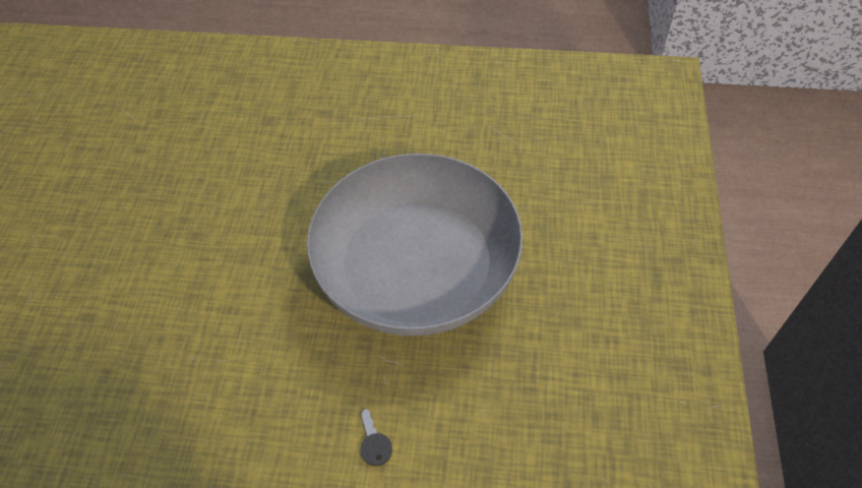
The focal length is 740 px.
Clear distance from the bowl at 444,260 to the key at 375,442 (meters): 0.056 m
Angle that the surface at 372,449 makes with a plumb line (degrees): 89 deg
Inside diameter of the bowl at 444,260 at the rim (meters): 0.161 m
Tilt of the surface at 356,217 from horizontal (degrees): 36 deg
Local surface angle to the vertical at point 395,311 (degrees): 90 deg
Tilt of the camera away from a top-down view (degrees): 35 deg
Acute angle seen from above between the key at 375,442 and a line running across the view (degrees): 54 deg
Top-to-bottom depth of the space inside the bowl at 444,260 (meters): 0.034 m
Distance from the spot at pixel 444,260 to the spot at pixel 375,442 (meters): 0.155 m
